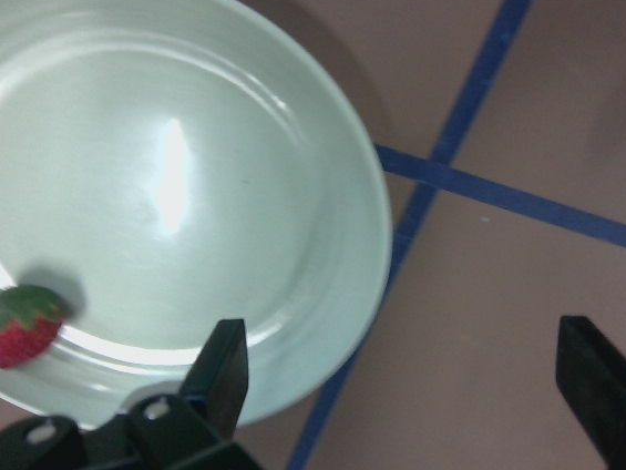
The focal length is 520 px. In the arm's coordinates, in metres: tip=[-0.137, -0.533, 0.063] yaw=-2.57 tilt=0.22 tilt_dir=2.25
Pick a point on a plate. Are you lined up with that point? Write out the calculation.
Plate: at (193, 182)
Spot straight below the gripper: (393, 262)
Error right in the picture ≈ -0.076 m
Error up in the picture ≈ 0.028 m
Picture right, in the arm's axes = (cos(yaw), sin(yaw)) = (cos(-2.57), sin(-2.57)) = (-0.841, -0.541)
Picture up, in the arm's axes = (-sin(yaw), cos(yaw)) = (0.541, -0.841)
Move = error right · picture right + error up · picture up = -0.076 · (-0.841, -0.541) + 0.028 · (0.541, -0.841) = (0.079, 0.018) m
Goal = tip + move = (-0.137, -0.533) + (0.079, 0.018) = (-0.058, -0.515) m
Distance to move = √(0.079² + 0.018²) = 0.081 m
Lined up (within 0.02 m)? 0.081 ≥ 0.02, so no
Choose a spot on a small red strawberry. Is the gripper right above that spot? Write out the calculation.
Small red strawberry: at (33, 310)
Spot straight below the gripper: (393, 262)
Error right in the picture ≈ -0.145 m
Error up in the picture ≈ -0.022 m
Picture right, in the arm's axes = (cos(yaw), sin(yaw)) = (cos(-2.57), sin(-2.57)) = (-0.841, -0.541)
Picture up, in the arm's axes = (-sin(yaw), cos(yaw)) = (0.541, -0.841)
Move = error right · picture right + error up · picture up = -0.145 · (-0.841, -0.541) + (-0.022) · (0.541, -0.841) = (0.110, 0.097) m
Goal = tip + move = (-0.137, -0.533) + (0.110, 0.097) = (-0.027, -0.436) m
Distance to move = √(0.110² + 0.097²) = 0.147 m
Lined up (within 0.02 m)? 0.147 ≥ 0.02, so no
